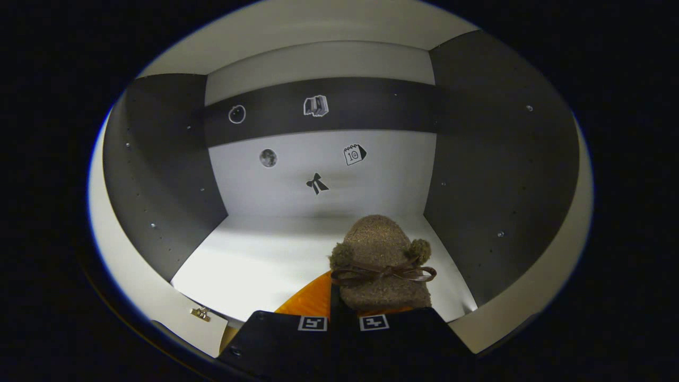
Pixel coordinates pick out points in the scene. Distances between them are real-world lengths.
* **measured distance the spot at 470,212 to the spot at 476,237:** 4 cm
* **depth of the spot at 357,217:** 38 cm
* **further back: the spot at 476,237 or the spot at 293,72:** The spot at 293,72
* **depth at the spot at 470,212:** 20 cm
* **the spot at 295,72 distance from lens:** 24 cm
* **range to the spot at 426,121:** 28 cm
